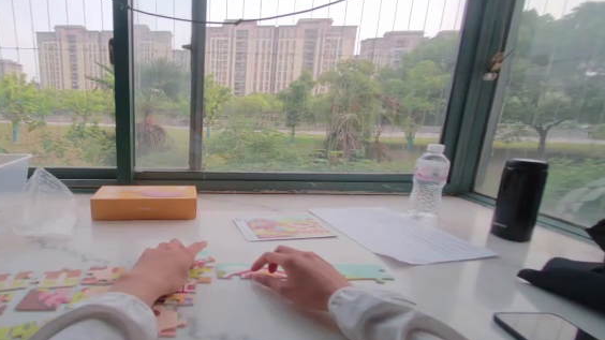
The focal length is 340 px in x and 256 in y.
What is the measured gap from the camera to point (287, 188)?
1019 millimetres

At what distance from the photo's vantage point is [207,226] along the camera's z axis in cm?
69.1

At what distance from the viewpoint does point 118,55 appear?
0.728 meters

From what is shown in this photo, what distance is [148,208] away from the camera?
67.1cm

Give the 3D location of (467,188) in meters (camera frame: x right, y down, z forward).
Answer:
(0.469, 0.068, 1.194)

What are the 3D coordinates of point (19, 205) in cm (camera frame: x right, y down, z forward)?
(-53.6, 9.6, 54.7)

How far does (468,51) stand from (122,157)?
3.329 feet

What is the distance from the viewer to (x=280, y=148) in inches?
217.44

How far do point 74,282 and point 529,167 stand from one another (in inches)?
33.40

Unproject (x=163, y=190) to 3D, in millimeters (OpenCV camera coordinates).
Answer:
(-321, 67, 750)

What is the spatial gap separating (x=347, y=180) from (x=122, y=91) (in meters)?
0.708

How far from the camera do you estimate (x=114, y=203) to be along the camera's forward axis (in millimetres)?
646

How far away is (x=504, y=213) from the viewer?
82.7 cm

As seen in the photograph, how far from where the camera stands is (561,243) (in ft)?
3.176

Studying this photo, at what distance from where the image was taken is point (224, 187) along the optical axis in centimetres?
96.1

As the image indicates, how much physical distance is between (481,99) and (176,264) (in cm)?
102.8

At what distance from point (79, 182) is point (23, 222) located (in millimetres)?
298
